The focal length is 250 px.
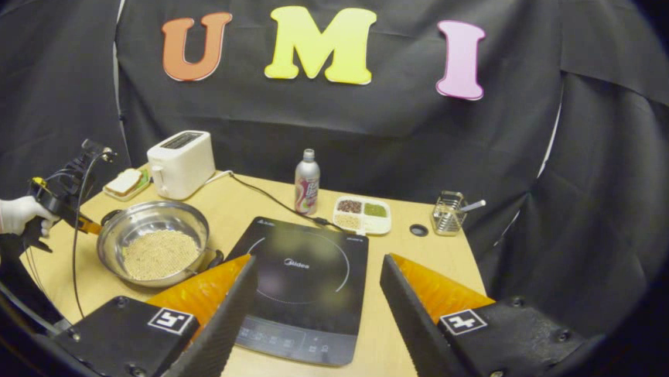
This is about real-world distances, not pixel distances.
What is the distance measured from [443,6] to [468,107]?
41.5cm

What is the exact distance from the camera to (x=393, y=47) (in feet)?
2.178

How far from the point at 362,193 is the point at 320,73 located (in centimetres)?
51.2

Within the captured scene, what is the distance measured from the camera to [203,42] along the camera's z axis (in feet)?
2.243

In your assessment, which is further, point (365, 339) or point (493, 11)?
point (493, 11)

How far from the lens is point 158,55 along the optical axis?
0.693 m

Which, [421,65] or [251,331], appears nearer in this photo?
[251,331]

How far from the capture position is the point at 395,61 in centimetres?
68.6

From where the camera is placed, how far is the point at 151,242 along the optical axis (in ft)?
1.483

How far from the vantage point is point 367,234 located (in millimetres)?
634

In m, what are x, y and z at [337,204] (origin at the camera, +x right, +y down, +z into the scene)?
(0.010, 0.055, 0.739)

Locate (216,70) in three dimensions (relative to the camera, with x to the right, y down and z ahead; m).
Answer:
(-0.426, -0.482, 0.740)

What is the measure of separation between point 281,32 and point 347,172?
0.606 meters

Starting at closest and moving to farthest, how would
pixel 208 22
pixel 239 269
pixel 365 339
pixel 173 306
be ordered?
pixel 173 306, pixel 239 269, pixel 365 339, pixel 208 22

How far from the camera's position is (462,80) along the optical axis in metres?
0.673

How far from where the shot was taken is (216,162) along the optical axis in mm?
936

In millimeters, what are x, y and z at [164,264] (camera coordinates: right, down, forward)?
(-348, 192, 412)

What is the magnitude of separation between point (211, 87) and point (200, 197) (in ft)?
1.537

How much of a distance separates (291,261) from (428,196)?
0.633m

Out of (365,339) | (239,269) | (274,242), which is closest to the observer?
(239,269)

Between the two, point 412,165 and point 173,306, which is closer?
point 173,306

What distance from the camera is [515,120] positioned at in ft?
2.286

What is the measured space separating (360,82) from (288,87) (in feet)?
0.791
